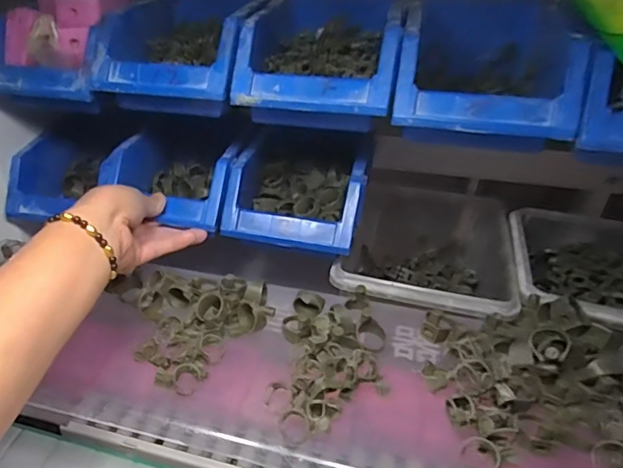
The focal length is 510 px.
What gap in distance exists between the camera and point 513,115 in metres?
0.394

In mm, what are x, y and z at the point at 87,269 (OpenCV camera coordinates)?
(-152, 24, 329)

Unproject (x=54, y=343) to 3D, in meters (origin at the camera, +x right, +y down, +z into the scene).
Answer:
(-0.158, 0.067, 0.294)

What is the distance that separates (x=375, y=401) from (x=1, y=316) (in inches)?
12.68

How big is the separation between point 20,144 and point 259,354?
35.2cm

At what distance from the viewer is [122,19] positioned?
442mm

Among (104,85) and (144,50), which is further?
(144,50)

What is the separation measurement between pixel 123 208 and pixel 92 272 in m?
0.074

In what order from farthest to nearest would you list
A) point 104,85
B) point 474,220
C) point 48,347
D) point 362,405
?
point 474,220 > point 362,405 > point 104,85 > point 48,347

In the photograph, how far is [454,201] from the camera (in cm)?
62.4

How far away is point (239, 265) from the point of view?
0.671 metres

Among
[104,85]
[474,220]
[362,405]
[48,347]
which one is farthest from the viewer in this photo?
[474,220]

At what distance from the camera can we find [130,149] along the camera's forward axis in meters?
0.516

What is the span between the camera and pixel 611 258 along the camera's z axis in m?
0.544

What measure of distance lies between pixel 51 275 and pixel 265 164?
1.022 feet

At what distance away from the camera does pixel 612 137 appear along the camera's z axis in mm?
394

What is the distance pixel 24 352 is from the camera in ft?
0.860

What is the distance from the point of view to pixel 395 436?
46.0 centimetres

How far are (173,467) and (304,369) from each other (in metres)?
0.152

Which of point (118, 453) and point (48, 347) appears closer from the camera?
point (48, 347)

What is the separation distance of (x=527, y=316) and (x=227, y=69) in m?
0.323

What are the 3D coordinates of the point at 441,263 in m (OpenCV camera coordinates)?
(0.145, 0.034, 0.620)

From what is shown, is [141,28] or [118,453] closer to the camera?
[118,453]
